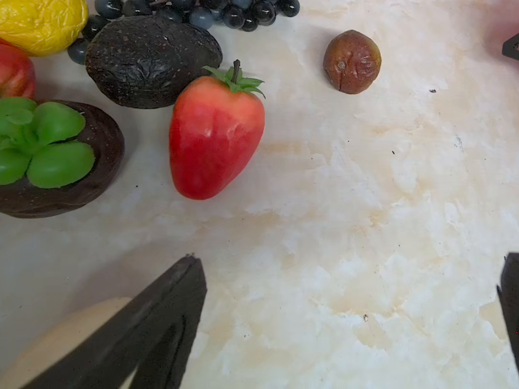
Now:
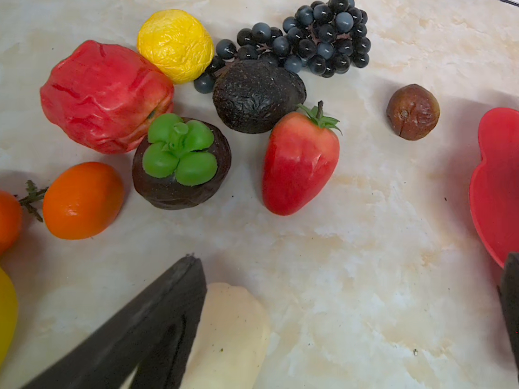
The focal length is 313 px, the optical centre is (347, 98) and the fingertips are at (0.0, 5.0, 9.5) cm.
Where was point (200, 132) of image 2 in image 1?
[58, 117]
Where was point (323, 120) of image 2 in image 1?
[241, 82]
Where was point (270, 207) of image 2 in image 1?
[184, 192]
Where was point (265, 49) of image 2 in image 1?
[163, 1]
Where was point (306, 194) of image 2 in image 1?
[227, 172]
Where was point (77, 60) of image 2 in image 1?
out of view
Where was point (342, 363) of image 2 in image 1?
[284, 347]
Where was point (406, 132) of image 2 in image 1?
[346, 86]
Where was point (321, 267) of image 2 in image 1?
[255, 249]
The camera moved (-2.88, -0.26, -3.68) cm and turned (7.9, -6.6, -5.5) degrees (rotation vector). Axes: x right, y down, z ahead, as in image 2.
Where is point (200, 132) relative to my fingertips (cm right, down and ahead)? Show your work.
Same point in image 1: (58, 117)
Lens distortion: small
Corrected for the turn = (58, 117) rotated by (-7.9, 6.6, 5.5) degrees = (113, 133)
Shift in x = 113 - 200 = -87 px
Pixels from centre = 113 - 347 = -234 px
Depth = (focal length * move right - pixels from centre * move ahead) / shift = (313 * (-2.88) - (-234) * (-3.68)) / (-87) = (-901.44 - 861.12) / (-87) = -1762.56 / (-87) = 20.3 cm
Right of the camera = (x - centre x) * depth / focal length = (200 - 347) * 20.3 / 313 = -9.5 cm
Down from the camera = (y - centre y) * depth / focal length = (132 - 98) * 20.3 / 313 = 2.2 cm
Offset = (right, down, depth) - fingertips = (-9.5, 2.2, 20.3) - (0.0, 5.0, 9.5) = (-9.5, -2.8, 10.8) cm
If I closed now, would that point be between the fingertips? no
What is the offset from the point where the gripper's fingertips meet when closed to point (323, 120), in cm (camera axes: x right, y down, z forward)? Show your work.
Same point in image 1: (241, 82)
Lens distortion: small
Corrected for the turn = (241, 82) rotated by (-7.9, 6.6, 5.5) degrees = (280, 117)
Shift in x = 280 - 323 = -43 px
Pixels from centre = 280 - 347 = -67 px
Depth = (focal length * move right - pixels from centre * move ahead) / shift = (313 * (-2.88) - (-67) * (-3.68)) / (-43) = (-901.44 - 246.56) / (-43) = -1148 / (-43) = 26.7 cm
Right of the camera: about -2.1 cm
Down from the camera: about 1.7 cm
Offset = (right, down, depth) - fingertips = (-2.1, 1.7, 26.7) - (0.0, 5.0, 9.5) = (-2.1, -3.3, 17.2) cm
If I closed now, would that point be between the fingertips? no
